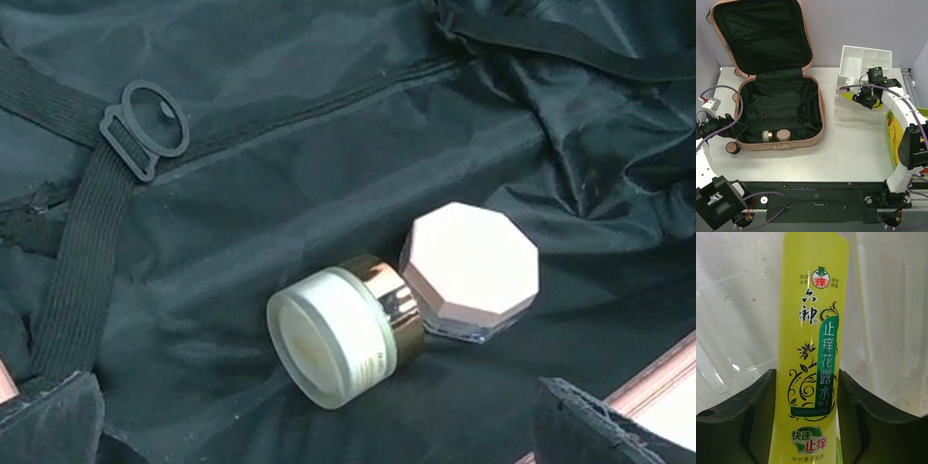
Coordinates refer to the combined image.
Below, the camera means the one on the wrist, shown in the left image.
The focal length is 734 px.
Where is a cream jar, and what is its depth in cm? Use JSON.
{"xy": [344, 337], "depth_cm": 30.4}
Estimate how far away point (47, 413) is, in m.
0.122
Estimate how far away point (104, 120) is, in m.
0.327
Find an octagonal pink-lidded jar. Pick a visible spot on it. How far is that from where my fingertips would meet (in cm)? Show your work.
Where the fingertips would meet: at (313, 390), depth ≈ 14.9 cm
Octagonal pink-lidded jar: at (470, 267), depth ≈ 35.1 cm
Forward = object depth - fingertip depth = 35.1 - 14.9 = 20.2 cm
Right of the fingertips ≈ 6.8 cm
Down from the fingertips ≈ -3.6 cm
Straight-line distance = √(forward² + right² + down²) = √(20.2² + 6.8² + (-3.6)²) = 21.6 cm
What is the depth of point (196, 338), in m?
0.317
